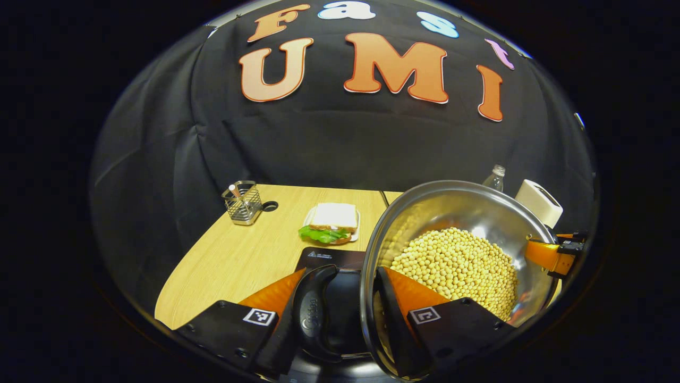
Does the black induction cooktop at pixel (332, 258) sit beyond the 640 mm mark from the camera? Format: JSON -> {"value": false}
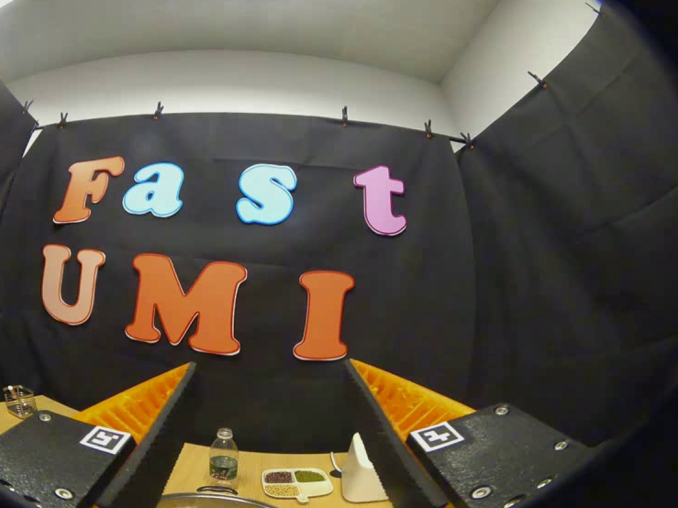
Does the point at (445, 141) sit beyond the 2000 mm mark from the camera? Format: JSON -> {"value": false}
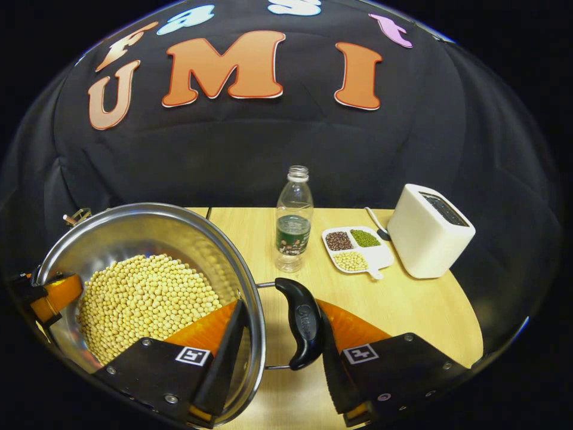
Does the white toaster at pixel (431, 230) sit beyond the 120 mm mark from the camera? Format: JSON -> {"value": true}
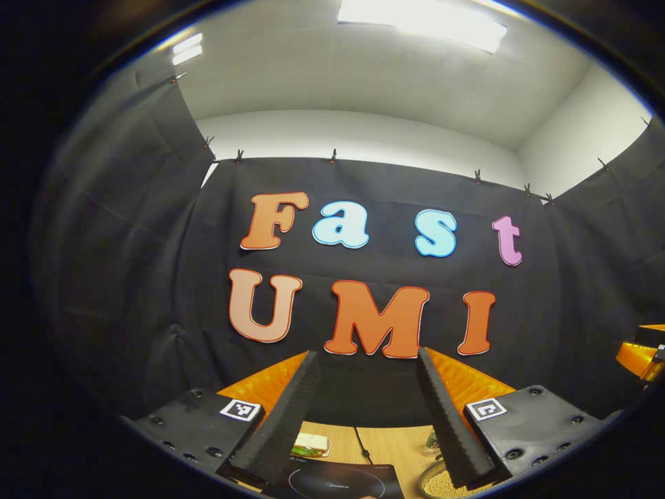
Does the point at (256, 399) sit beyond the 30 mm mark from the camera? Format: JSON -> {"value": true}
